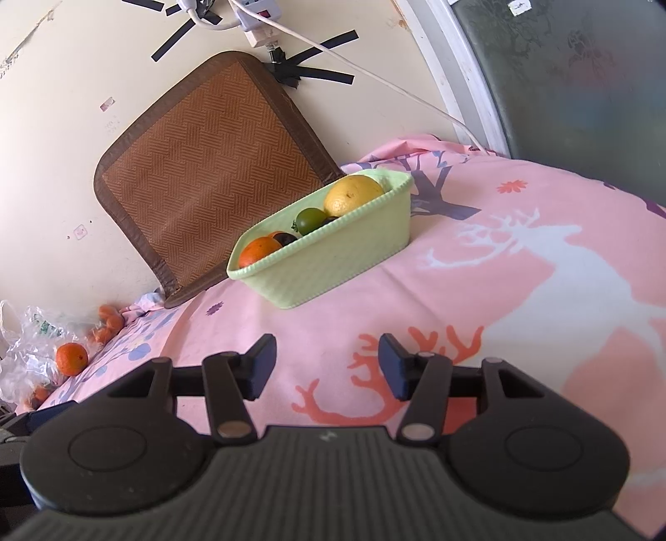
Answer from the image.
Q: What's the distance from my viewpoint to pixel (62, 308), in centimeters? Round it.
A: 53
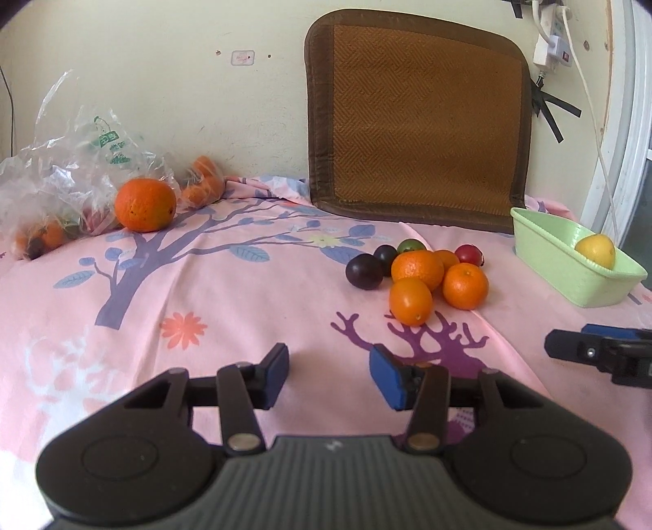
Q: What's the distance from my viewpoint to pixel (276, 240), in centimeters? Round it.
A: 29
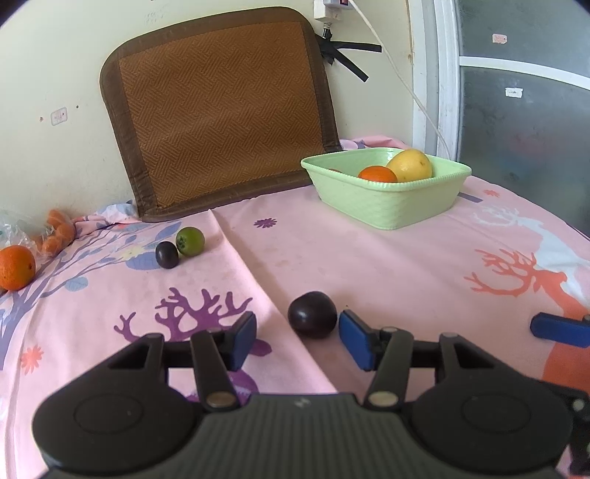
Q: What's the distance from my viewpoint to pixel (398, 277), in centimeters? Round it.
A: 20
